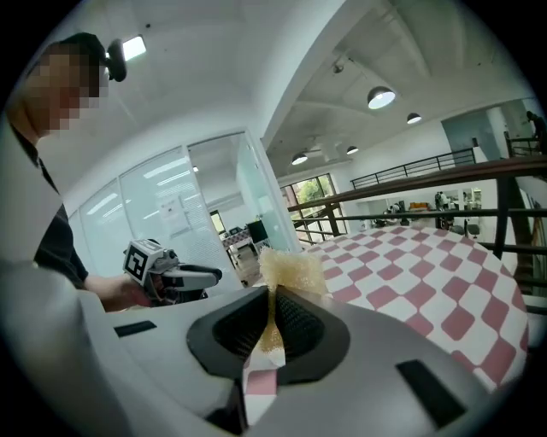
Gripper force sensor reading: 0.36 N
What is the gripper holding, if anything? A yellow sponge-like piece
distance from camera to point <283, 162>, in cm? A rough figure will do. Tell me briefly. 438 cm, roughly.
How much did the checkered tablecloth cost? Can't tell from the photo
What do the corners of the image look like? The corners are dark because of the round fisheye view.
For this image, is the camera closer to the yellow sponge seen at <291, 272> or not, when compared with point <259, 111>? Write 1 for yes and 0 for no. 1
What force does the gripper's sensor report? The gripper's force sensor reports 0.36 N.
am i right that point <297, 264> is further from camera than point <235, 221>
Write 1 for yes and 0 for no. 0
